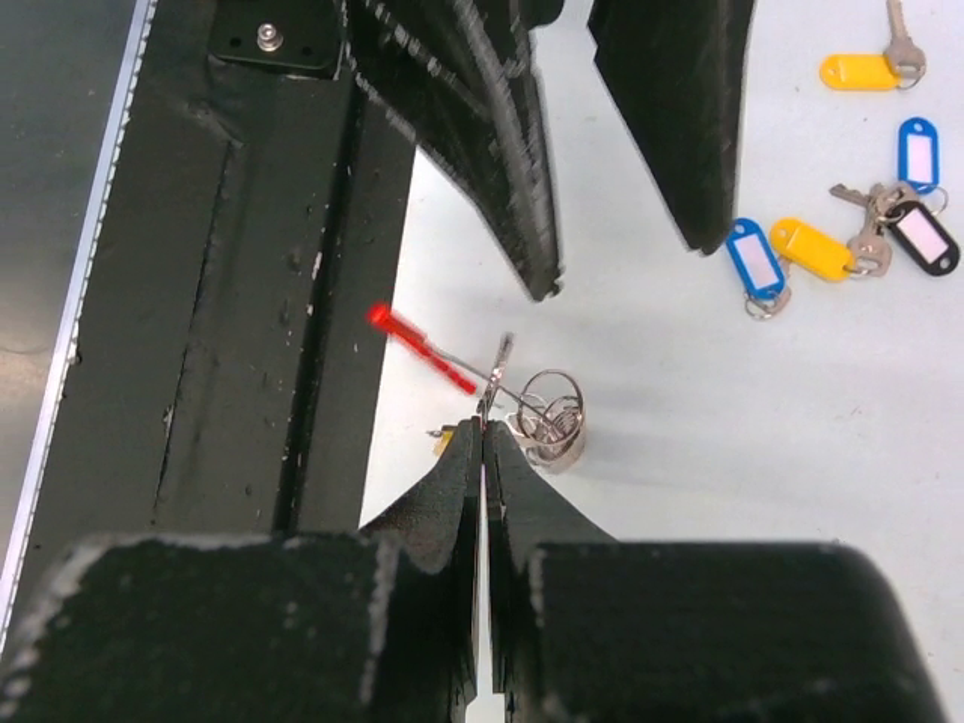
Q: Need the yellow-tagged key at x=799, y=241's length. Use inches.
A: 1.9 inches
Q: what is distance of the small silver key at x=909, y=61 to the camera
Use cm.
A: 34.3 centimeters
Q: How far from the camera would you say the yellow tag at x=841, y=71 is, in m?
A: 0.339 meters
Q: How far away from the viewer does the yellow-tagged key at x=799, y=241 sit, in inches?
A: 12.8 inches
